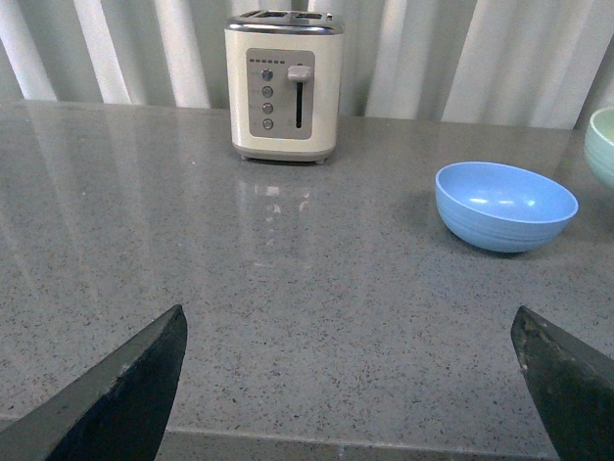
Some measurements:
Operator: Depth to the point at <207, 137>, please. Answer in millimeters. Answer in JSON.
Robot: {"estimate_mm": 662}
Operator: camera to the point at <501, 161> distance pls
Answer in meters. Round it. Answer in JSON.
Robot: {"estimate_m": 0.62}
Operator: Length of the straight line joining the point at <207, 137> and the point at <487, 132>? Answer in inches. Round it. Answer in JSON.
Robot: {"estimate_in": 20}
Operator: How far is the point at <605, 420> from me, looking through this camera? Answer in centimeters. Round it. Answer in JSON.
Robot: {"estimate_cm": 7}
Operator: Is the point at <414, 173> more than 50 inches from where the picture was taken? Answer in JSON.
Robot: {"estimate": false}
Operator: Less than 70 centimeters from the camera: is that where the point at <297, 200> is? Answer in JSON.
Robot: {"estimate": true}
